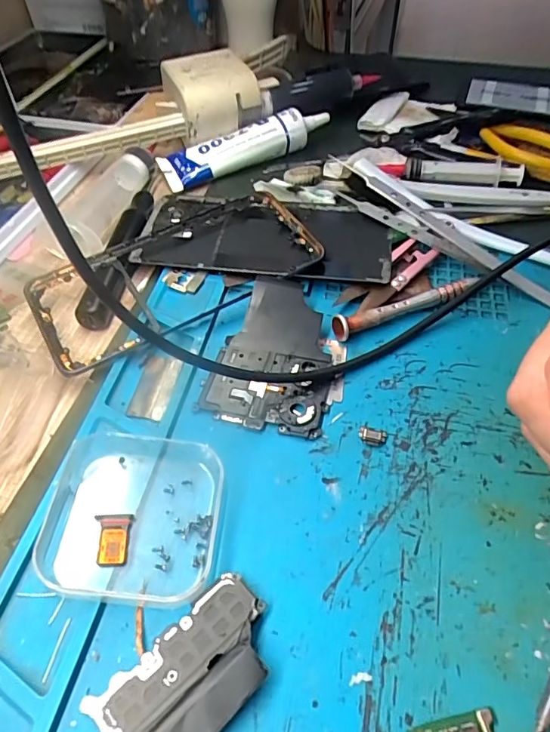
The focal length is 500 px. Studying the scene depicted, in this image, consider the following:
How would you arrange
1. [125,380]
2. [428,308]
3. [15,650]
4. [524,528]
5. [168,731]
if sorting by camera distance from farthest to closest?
1. [428,308]
2. [125,380]
3. [524,528]
4. [15,650]
5. [168,731]

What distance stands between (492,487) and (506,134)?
317 mm

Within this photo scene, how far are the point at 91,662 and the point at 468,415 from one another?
0.184 metres

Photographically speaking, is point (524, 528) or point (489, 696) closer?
point (489, 696)

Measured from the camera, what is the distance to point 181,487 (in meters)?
0.210

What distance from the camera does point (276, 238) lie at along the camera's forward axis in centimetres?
31.2

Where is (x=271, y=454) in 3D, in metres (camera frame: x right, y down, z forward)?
(-0.002, 0.040, 0.223)

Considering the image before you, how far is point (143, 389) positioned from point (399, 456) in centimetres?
12.6

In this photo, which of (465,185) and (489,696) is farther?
(465,185)

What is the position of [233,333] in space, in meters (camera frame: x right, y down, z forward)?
(-0.022, -0.017, 0.268)

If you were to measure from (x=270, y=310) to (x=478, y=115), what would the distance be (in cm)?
27.9

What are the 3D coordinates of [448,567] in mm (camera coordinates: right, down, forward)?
(66, 77, 191)

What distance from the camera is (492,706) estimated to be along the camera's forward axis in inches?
6.39

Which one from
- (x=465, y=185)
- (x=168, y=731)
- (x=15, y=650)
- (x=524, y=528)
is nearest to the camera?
(x=168, y=731)

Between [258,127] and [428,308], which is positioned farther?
[258,127]

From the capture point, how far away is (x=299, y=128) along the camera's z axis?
14.90 inches

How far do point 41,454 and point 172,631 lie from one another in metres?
0.105

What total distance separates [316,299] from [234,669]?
18.8 cm

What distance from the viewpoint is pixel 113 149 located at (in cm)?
37.3

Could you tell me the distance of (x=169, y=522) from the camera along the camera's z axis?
201 millimetres

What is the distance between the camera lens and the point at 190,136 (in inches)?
15.09

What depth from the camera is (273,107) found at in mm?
391

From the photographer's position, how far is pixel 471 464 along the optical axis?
8.61 inches
